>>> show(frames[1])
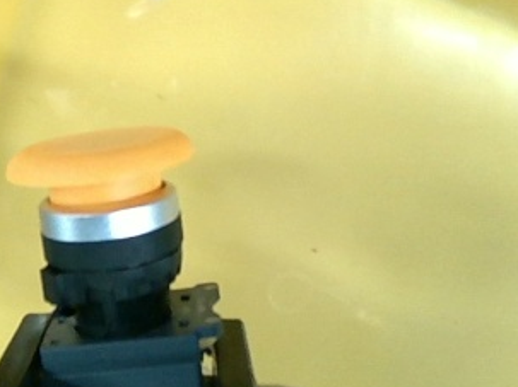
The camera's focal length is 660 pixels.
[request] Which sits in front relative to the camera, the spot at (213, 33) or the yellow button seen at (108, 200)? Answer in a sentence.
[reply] In the comparison between the spot at (213, 33) and the yellow button seen at (108, 200), the closer to the camera is the yellow button seen at (108, 200).
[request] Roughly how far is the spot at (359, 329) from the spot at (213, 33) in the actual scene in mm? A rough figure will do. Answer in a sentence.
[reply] The distance of the spot at (359, 329) from the spot at (213, 33) is about 117 mm.
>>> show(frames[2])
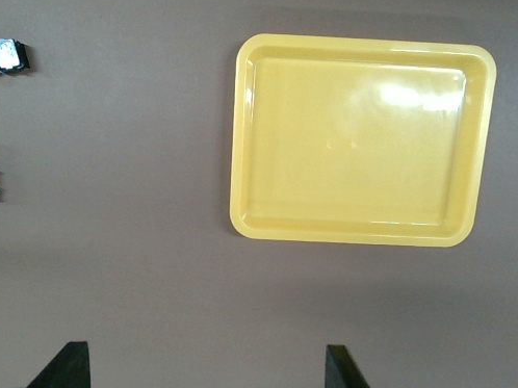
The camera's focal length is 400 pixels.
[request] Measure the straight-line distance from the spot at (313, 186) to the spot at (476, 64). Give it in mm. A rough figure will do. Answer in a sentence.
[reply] The 3D distance between the spot at (313, 186) and the spot at (476, 64) comes to 260 mm.
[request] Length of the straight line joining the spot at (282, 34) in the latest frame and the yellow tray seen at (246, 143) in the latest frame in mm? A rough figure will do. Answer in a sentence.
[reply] The distance from the spot at (282, 34) in the latest frame to the yellow tray seen at (246, 143) in the latest frame is 143 mm.
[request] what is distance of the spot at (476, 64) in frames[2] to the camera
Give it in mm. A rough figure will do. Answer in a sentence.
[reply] The camera sees the spot at (476, 64) in frames[2] at a depth of 537 mm.
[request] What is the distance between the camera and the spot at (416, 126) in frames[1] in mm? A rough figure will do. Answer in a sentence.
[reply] The distance from the camera to the spot at (416, 126) in frames[1] is 222 mm.
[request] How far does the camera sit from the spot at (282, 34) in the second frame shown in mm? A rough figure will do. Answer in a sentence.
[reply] The range from the camera to the spot at (282, 34) in the second frame shown is 514 mm.
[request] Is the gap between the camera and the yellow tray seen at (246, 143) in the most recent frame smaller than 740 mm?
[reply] yes
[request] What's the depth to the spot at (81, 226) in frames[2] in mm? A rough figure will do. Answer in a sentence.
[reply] The spot at (81, 226) in frames[2] has a depth from the camera of 559 mm.
